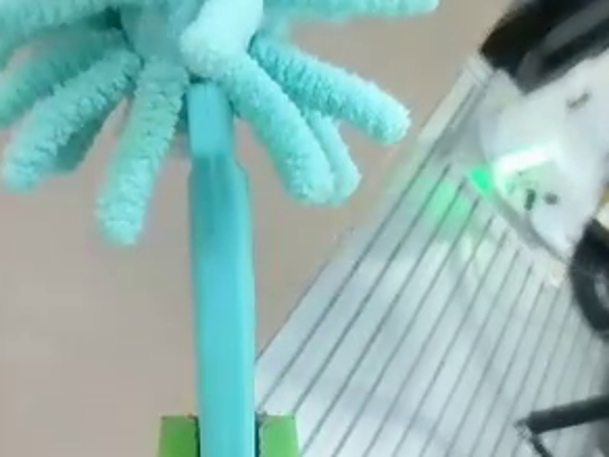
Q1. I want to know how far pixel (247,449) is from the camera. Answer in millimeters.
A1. 121 mm.

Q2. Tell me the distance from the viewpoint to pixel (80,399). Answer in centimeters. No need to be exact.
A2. 41 cm.

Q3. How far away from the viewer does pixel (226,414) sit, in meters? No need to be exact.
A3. 0.12 m.

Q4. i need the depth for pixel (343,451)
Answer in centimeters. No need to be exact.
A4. 69 cm.

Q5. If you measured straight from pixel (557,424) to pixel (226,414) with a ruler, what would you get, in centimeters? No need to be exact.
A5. 63 cm.

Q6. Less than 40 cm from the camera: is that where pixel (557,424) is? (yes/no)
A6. No.

